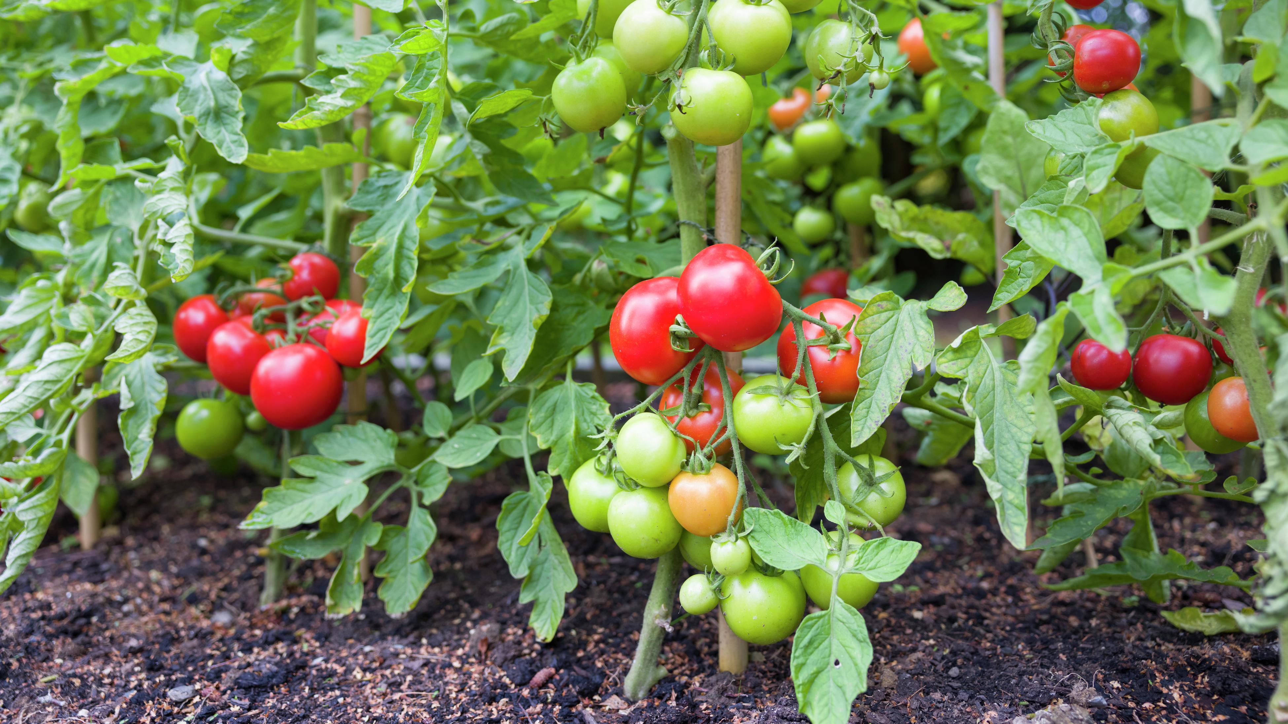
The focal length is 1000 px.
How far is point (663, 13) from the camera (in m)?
0.554
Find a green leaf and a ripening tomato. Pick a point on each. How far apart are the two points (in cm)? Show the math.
Green leaf: at (996, 427), depth ≈ 54.2 cm
Ripening tomato: at (648, 331), depth ≈ 59.8 cm
Offset in the image plane ≈ 19.6 cm
Depth offset = 59.8 - 54.2 = 5.6 cm
Distance = √(offset in the image plane² + depth offset²) = √(19.6² + 5.6²) = 20.4 cm
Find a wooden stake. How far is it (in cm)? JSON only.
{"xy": [732, 360], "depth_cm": 66.8}
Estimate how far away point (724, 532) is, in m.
0.577
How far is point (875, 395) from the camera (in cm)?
55.8
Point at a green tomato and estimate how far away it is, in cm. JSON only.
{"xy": [845, 586], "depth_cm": 57.5}
